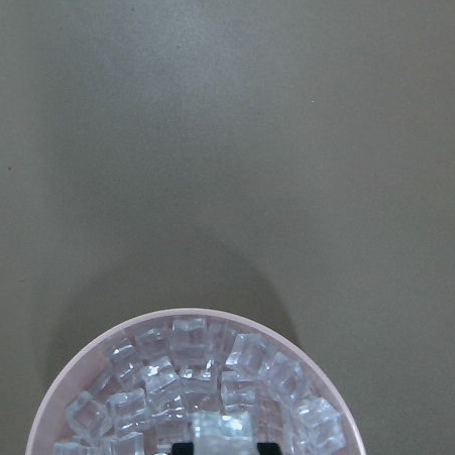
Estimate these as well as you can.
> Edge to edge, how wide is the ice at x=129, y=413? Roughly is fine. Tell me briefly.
Around 24 mm across.
